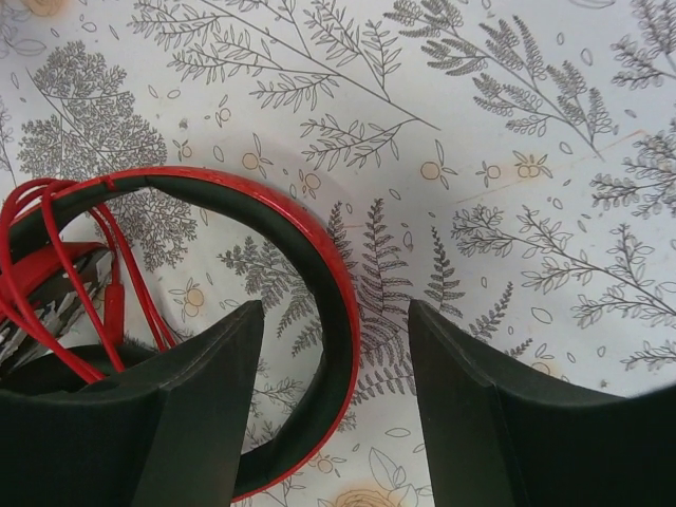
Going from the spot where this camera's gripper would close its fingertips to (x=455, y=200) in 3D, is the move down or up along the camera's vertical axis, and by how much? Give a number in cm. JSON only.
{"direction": "up", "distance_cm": 4.6}

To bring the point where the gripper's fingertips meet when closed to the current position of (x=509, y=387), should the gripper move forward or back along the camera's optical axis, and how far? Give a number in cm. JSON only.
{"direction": "back", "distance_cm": 7.6}

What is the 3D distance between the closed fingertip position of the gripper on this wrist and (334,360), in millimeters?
36

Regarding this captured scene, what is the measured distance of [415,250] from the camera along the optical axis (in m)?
0.20

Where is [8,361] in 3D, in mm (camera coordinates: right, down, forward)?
(-145, 46, 181)

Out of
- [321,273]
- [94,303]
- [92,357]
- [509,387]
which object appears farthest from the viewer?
[94,303]

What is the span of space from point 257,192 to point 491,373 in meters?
0.12

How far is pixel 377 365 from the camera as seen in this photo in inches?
8.24

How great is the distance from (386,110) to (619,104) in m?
0.10

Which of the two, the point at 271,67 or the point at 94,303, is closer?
the point at 271,67

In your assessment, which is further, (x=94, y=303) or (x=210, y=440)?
(x=94, y=303)

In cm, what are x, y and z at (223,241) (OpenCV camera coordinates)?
(-6.0, -0.9, 21.7)

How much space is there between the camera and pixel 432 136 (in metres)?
0.19

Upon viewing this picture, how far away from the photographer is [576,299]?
0.605ft

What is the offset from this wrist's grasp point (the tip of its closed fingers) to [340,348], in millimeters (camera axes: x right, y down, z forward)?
(2, 18, 24)

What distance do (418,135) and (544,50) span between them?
6.1cm

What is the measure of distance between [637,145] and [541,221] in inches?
1.88

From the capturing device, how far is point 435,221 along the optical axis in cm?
19.3

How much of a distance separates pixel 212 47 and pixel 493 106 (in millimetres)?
137

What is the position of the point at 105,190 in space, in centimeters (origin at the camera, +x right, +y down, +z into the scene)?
(-9.6, -2.8, 17.0)

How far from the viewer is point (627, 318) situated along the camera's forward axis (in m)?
0.18

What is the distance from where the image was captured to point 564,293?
0.18 metres

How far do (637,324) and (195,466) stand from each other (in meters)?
0.19

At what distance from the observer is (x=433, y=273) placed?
19.6cm

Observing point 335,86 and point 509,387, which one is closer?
point 509,387

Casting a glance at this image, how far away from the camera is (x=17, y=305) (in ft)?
0.52

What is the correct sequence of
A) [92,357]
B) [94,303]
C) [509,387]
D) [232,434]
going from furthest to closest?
1. [94,303]
2. [92,357]
3. [232,434]
4. [509,387]
